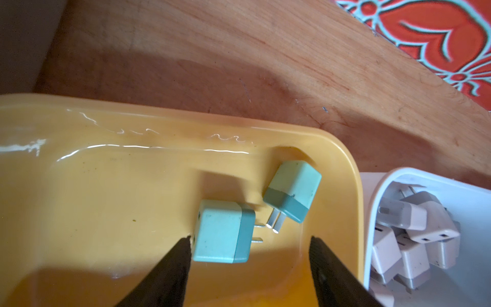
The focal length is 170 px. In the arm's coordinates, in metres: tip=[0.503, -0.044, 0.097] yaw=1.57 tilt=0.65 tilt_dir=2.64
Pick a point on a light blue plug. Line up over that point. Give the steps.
Light blue plug: at (292, 188)
Spot straight below the gripper: (229, 221)
Error right in the picture: about 0.051 m
Error up in the picture: about 0.024 m
Picture right, in the arm's axes = (cos(yaw), sin(yaw)) = (cos(1.57), sin(1.57)) = (0.001, 1.000)
Picture up, in the arm's axes = (-sin(yaw), cos(yaw)) = (-1.000, 0.001)
Move = error right * picture right + error up * picture up = 0.051 * (0.001, 1.000) + 0.024 * (-1.000, 0.001) = (-0.024, 0.051) m
Goal = tip + move = (0.503, -0.044) + (-0.024, 0.051) = (0.479, 0.007) m
Distance to move = sqrt((-0.024)^2 + 0.051^2) = 0.056 m
Lined up already (within 0.02 m)? 0.056 >= 0.02, so no
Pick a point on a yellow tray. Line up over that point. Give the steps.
Yellow tray: at (110, 170)
Spot straight below the gripper: (229, 221)
Error right in the picture: about -0.089 m
Error up in the picture: about 0.039 m
Picture right, in the arm's axes = (cos(yaw), sin(yaw)) = (cos(1.57), sin(1.57)) = (0.001, 1.000)
Picture up, in the arm's axes = (-sin(yaw), cos(yaw)) = (-1.000, 0.001)
Move = error right * picture right + error up * picture up = -0.089 * (0.001, 1.000) + 0.039 * (-1.000, 0.001) = (-0.039, -0.089) m
Goal = tip + move = (0.503, -0.044) + (-0.039, -0.089) = (0.464, -0.133) m
Distance to move = sqrt((-0.039)^2 + (-0.089)^2) = 0.097 m
Lined up already (within 0.02 m)? 0.097 >= 0.02, so no
